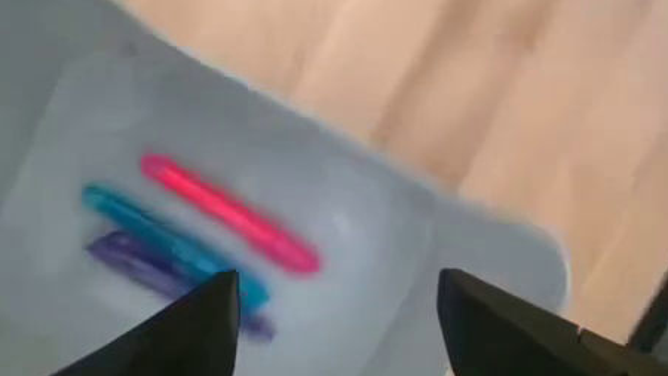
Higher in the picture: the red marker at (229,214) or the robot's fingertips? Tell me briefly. The red marker at (229,214) is higher in the picture.
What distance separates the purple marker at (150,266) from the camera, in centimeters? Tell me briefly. 19.9 centimetres or so.
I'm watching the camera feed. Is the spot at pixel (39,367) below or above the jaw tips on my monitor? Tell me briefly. In the photo, the spot at pixel (39,367) is below the jaw tips.
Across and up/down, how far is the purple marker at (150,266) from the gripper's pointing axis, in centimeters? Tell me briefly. Shift 7.2 centimetres to the left and 3.4 centimetres down.
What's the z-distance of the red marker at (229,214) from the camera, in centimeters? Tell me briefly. Approximately 20.1 centimetres.
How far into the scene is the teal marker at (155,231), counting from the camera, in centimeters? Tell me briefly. Close to 19.6 centimetres.
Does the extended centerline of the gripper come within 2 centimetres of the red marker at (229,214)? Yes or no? No
